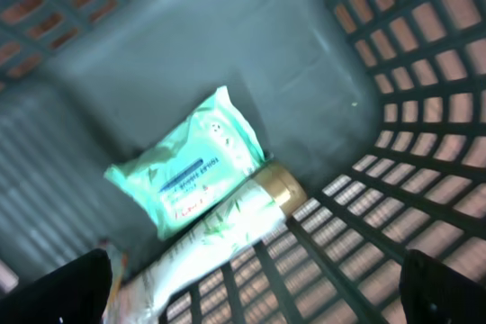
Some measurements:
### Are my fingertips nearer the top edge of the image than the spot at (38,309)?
yes

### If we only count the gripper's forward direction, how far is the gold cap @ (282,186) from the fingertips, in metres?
0.141 metres

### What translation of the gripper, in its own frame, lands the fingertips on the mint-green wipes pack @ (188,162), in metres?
left 0.053 metres / down 0.036 metres / forward 0.151 metres

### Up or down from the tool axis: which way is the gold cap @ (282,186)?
down

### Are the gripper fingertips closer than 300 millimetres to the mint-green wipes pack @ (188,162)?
yes

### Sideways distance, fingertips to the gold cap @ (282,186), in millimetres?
right 26 millimetres

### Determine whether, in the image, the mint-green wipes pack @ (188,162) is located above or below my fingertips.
above

